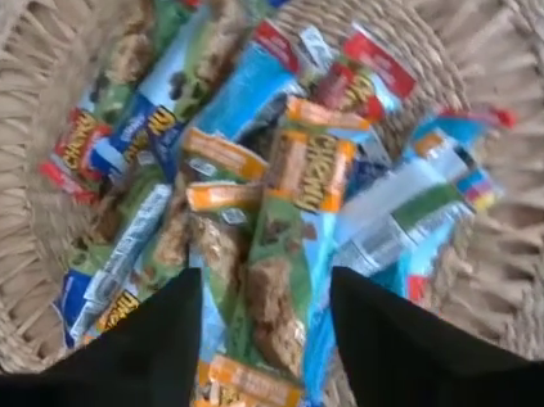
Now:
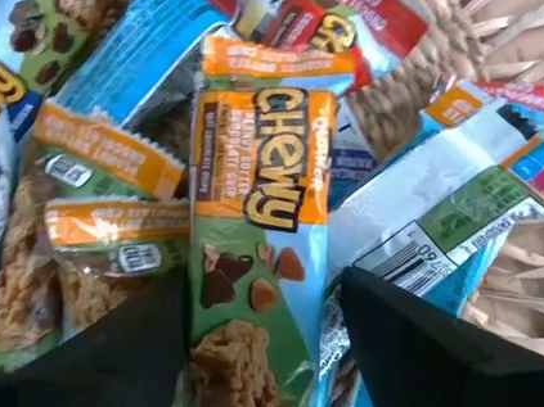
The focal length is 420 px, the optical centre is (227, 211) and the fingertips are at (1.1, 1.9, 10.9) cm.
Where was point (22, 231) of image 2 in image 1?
[179, 199]
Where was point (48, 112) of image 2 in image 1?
[192, 134]
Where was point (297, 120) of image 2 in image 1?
[329, 154]
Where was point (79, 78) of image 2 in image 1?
[205, 113]
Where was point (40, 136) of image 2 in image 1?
[186, 147]
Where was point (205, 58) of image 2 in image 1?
[287, 109]
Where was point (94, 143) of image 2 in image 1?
[217, 151]
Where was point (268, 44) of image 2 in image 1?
[321, 98]
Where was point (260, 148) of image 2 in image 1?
[306, 165]
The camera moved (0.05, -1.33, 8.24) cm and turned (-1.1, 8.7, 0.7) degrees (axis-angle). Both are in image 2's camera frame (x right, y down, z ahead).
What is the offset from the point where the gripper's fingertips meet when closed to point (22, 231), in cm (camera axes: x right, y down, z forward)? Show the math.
Same point in image 1: (179, 199)
Lens distortion: small
Without the rotation = (179, 199) rotated by (1.1, -8.7, -0.7) degrees = (112, 191)
Shift in x = 112 - 22 = 90 px
Pixels from centre = 112 - 227 = -115 px
Depth = (focal length * move right - pixels from centre * move ahead) / shift = (420 * 0.05 - (-115) * 8.24) / 90 = (21 - (-947.6)) / 90 = 968.6 / 90 = 10.8 cm
Right of the camera = (x - centre x) * depth / focal length = (22 - 227) * 10.8 / 420 = -5.3 cm
Down from the camera = (y - centre y) * depth / focal length = (231 - 211) * 10.8 / 420 = 0.5 cm
Offset = (right, down, depth) - fingertips = (-5.3, 0.5, 10.8) - (1.1, 1.9, 10.9) = (-6.4, -1.4, -0.1) cm
Between the fingers? no
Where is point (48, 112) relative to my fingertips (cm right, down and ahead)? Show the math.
Same point in image 1: (192, 134)
Lens distortion: small
Without the rotation = (192, 134) rotated by (1.1, -8.7, -0.7) degrees = (125, 124)
Shift in x = 125 - 48 = 77 px
Pixels from centre = 125 - 227 = -102 px
Depth = (focal length * move right - pixels from centre * move ahead) / shift = (420 * 0.05 - (-102) * 8.24) / 77 = (21 - (-840.48)) / 77 = 861.48 / 77 = 11.2 cm
Right of the camera = (x - centre x) * depth / focal length = (48 - 227) * 11.2 / 420 = -4.8 cm
Down from the camera = (y - centre y) * depth / focal length = (112 - 211) * 11.2 / 420 = -2.6 cm
Offset = (right, down, depth) - fingertips = (-4.8, -2.6, 11.2) - (1.1, 1.9, 10.9) = (-5.9, -4.5, 0.3) cm
Between the fingers? no
